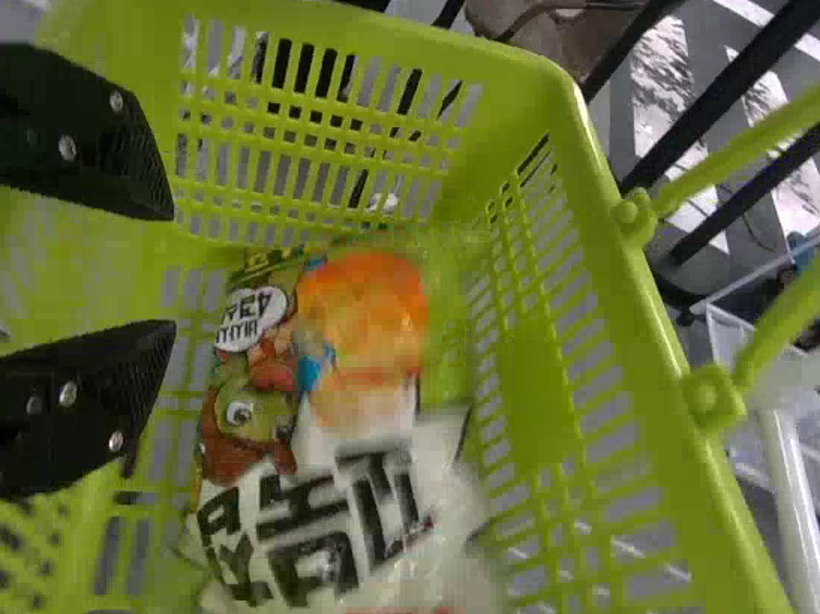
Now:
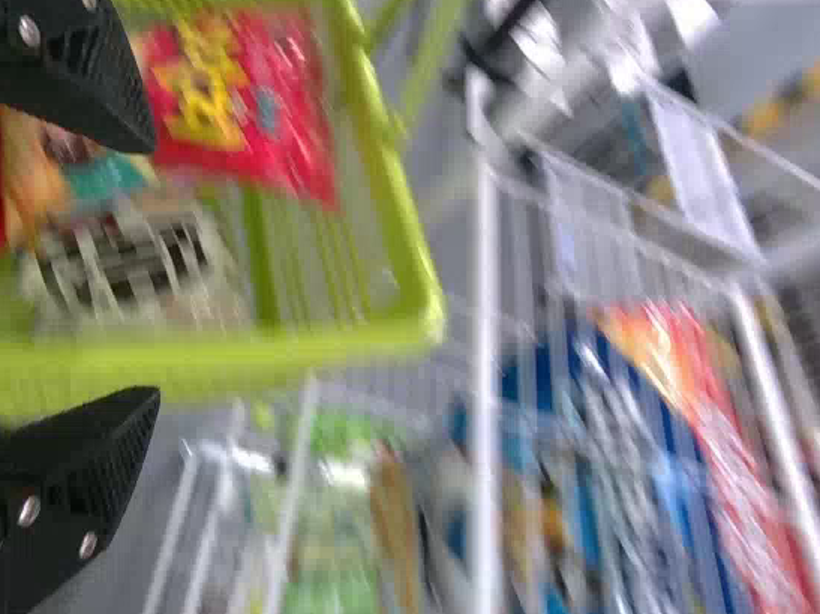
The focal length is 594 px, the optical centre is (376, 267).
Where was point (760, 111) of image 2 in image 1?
out of view
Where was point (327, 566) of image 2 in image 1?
out of view
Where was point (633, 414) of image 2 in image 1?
out of view
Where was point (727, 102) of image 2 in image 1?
out of view
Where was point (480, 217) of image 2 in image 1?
[798, 531]
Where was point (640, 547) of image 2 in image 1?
out of view
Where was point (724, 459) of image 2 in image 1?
out of view
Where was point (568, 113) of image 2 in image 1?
[729, 253]
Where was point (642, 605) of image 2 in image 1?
out of view
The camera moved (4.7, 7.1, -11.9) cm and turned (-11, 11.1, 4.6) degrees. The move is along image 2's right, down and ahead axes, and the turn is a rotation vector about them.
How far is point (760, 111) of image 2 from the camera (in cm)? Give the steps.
In image 1: out of view, so can't triangulate
Depth ≈ 174.8 cm
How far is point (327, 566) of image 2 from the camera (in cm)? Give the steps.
In image 1: out of view, so can't triangulate
Depth ≈ 69.2 cm
